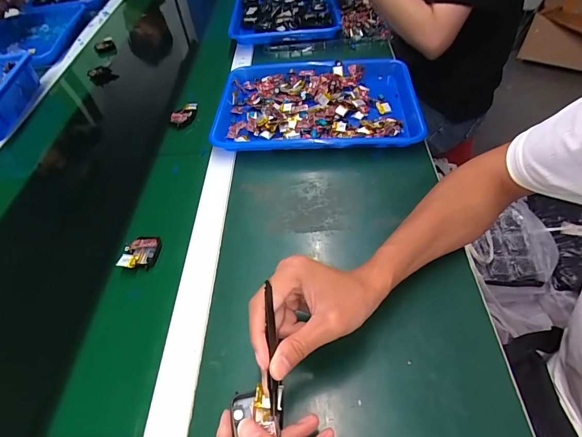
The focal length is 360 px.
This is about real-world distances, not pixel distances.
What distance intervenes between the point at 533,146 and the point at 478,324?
7.48 inches

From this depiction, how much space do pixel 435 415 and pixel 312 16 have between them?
80.5cm

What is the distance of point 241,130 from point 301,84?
15.9 centimetres

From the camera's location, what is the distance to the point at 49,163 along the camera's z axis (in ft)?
4.319

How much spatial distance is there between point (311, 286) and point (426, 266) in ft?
0.515

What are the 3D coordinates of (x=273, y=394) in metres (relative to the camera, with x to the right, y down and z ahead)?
(-0.014, 0.141, 0.290)

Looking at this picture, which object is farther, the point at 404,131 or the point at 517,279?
the point at 517,279

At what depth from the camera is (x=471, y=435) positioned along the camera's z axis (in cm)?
30.7

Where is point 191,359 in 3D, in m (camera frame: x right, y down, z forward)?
(-0.103, 0.147, 0.376)

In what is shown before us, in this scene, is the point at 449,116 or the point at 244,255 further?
the point at 449,116

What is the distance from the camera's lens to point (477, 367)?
0.345 meters

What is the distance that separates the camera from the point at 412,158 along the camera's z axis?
1.738 ft

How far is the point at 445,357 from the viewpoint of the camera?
35.1cm

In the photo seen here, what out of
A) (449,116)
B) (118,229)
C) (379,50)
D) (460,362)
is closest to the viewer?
(460,362)

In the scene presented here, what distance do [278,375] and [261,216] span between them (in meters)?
0.238

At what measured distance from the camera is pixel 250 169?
56.5 cm

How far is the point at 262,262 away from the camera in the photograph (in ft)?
1.452

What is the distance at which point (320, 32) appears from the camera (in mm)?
766

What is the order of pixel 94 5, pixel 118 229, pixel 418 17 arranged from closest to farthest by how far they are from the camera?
1. pixel 418 17
2. pixel 94 5
3. pixel 118 229

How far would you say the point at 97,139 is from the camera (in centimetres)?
143.8

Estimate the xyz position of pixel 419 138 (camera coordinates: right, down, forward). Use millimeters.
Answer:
(186, -116, 525)

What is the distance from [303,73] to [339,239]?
378mm
